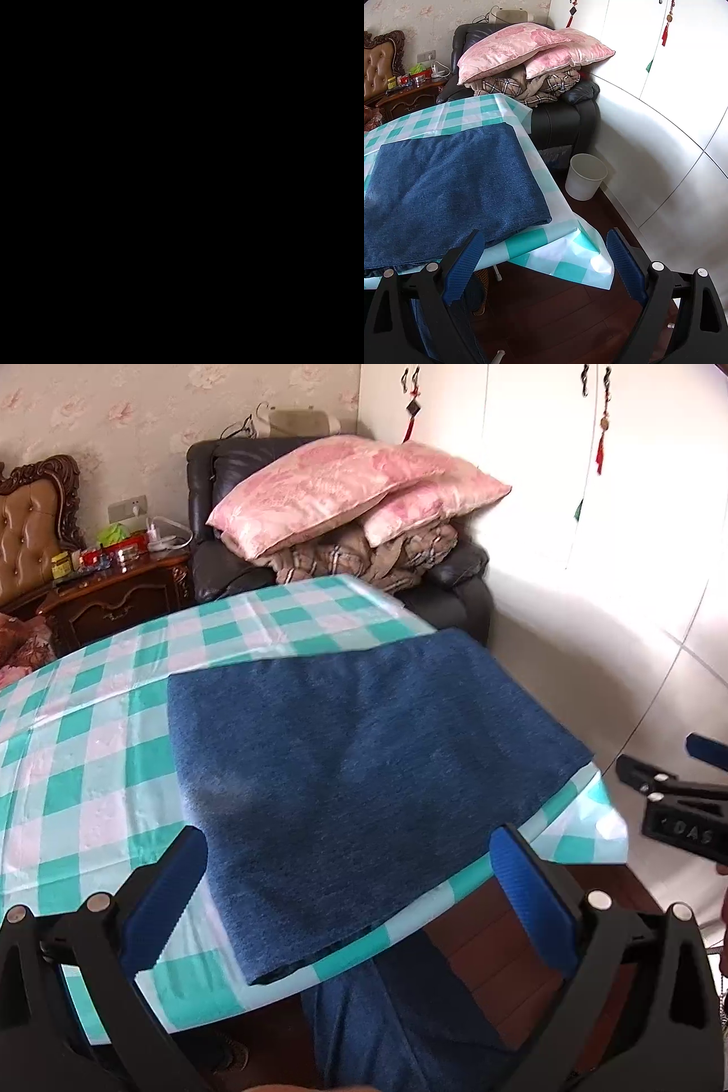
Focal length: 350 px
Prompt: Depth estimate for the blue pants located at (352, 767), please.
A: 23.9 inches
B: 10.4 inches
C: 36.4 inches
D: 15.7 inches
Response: B

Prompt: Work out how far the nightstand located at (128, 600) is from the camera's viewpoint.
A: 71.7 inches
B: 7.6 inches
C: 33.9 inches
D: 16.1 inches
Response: C

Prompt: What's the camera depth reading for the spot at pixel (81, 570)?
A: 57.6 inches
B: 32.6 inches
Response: B

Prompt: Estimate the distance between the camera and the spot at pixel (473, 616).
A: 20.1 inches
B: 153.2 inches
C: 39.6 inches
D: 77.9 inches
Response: C

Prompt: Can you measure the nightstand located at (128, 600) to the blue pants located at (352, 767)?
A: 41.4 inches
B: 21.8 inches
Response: A

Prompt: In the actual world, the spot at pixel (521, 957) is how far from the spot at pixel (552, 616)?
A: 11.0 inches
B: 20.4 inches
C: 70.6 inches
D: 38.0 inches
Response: D

